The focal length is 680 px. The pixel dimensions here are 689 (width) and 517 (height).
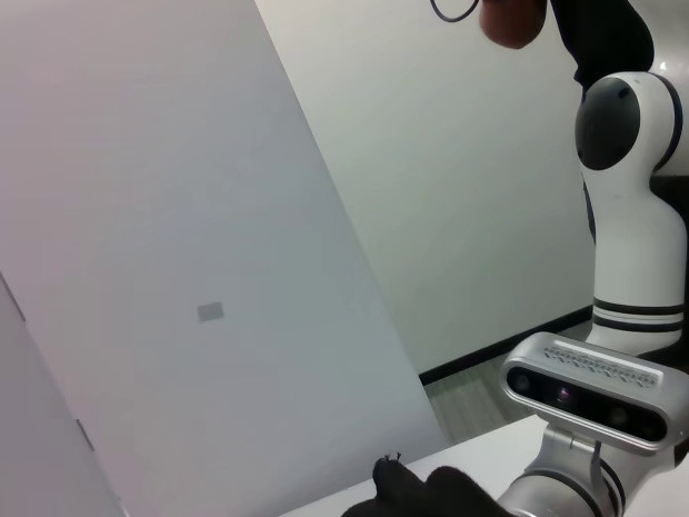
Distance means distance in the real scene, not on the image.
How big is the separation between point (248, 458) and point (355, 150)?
65.66 inches

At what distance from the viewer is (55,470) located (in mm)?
749

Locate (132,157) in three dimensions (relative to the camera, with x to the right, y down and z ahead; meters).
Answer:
(-0.251, -0.120, 0.808)

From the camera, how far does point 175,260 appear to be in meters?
0.824

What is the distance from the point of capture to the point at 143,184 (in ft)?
2.664

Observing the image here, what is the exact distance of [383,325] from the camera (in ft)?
2.825

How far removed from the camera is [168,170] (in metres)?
0.813

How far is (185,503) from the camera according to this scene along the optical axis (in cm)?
85.4

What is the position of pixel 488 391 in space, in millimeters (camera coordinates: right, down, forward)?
(532, 494, 2512)

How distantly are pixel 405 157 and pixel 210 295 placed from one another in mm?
1677

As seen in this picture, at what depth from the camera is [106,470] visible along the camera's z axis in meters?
0.839

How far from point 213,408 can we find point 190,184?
0.280m

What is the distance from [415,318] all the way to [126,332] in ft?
5.838

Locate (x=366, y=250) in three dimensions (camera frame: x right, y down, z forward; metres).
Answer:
(0.079, -0.028, 2.456)

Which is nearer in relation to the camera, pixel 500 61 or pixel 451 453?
pixel 451 453

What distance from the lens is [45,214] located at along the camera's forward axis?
2.641 ft

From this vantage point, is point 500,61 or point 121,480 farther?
point 500,61

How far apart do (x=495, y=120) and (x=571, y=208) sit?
43.9cm

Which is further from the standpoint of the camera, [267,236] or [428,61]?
[428,61]

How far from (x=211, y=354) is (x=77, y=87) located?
353 mm

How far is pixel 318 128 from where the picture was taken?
236.3 cm
